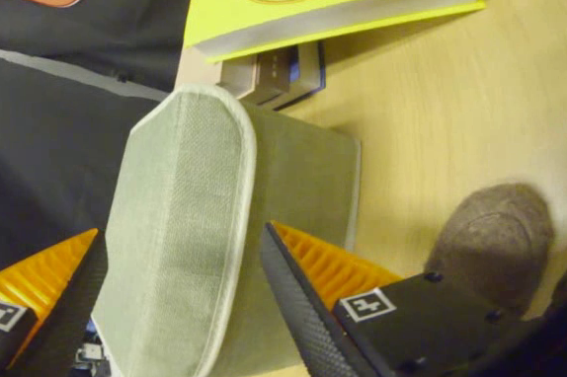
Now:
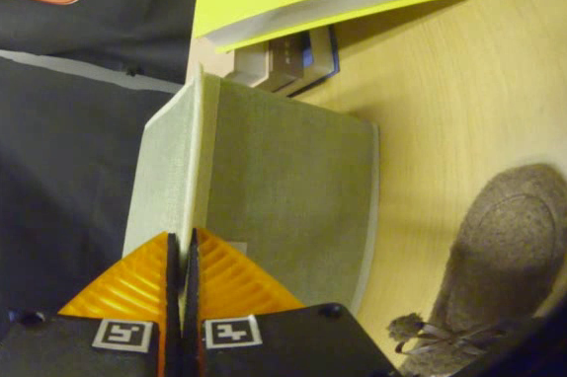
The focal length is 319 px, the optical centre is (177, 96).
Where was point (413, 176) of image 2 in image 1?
[391, 192]
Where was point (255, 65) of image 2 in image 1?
[242, 77]
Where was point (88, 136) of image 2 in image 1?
[74, 139]
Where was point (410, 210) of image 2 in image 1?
[387, 225]
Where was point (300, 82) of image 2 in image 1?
[286, 96]
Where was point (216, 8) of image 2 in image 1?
[208, 19]
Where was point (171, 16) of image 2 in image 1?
[163, 25]
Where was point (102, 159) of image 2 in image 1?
[87, 163]
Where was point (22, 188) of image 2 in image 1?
[6, 188]
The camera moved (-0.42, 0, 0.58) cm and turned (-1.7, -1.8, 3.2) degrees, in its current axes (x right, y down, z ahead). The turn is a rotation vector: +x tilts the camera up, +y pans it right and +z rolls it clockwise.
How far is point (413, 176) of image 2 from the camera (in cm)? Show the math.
Same point in image 1: (391, 192)
Lens distortion: too large to triangulate
Depth by eye: about 19.5 cm
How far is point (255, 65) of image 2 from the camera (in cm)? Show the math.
Same point in image 1: (242, 77)
Lens distortion: too large to triangulate
Depth by eye: about 30.6 cm
